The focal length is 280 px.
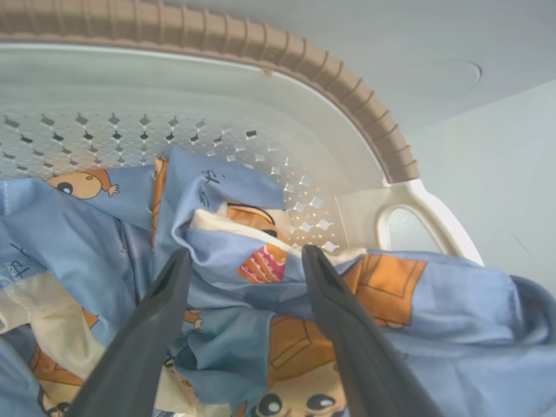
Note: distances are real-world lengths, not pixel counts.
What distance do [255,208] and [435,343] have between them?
9.3 centimetres

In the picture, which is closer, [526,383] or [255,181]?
[526,383]

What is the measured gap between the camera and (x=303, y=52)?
9.5 centimetres

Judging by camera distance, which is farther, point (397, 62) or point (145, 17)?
point (397, 62)

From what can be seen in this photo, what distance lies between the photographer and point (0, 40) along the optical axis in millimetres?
59

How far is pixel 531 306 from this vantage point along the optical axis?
9.6 centimetres

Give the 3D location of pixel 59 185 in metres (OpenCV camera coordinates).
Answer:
(-0.111, -0.012, 0.131)

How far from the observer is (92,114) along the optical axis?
0.10m

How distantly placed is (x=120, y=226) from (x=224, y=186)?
0.06 meters

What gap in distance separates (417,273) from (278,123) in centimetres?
8.4

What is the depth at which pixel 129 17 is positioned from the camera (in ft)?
0.23

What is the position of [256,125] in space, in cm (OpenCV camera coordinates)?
(-1.0, -3.9, 13.6)

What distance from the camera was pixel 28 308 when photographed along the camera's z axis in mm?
108

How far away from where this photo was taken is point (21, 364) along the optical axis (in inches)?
4.19

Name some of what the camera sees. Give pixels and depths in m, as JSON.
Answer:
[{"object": "clothes", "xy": [62, 231], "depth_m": 0.116}, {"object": "white handle", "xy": [412, 194], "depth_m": 0.127}, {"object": "basket", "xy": [44, 86], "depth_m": 0.076}]

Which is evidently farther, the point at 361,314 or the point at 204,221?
the point at 204,221

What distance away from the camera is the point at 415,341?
0.09 m

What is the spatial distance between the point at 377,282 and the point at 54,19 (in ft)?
0.41
